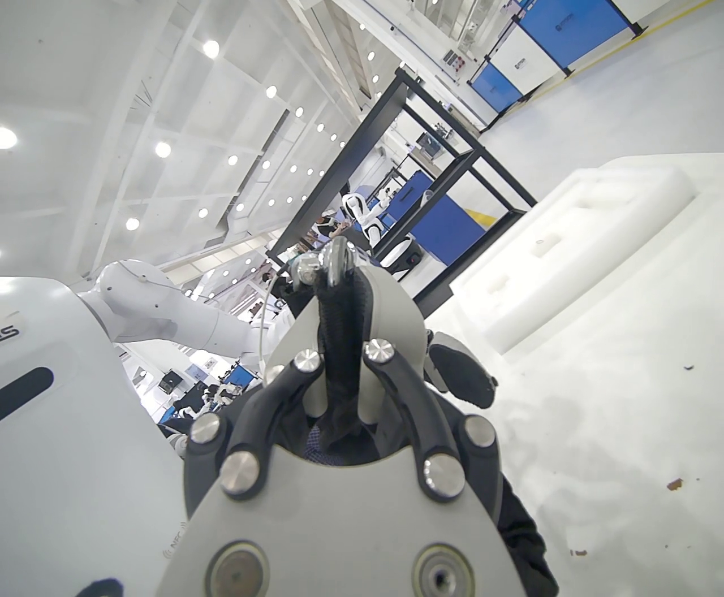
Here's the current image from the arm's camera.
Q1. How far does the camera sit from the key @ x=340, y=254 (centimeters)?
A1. 10.3 centimeters

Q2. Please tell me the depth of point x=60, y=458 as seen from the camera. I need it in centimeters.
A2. 24.4 centimeters

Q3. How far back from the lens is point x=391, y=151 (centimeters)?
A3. 493.5 centimeters

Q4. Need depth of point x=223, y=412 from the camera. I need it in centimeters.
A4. 7.8 centimeters

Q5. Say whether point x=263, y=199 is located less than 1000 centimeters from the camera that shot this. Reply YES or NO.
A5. YES

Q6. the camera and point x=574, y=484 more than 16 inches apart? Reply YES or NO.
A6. NO

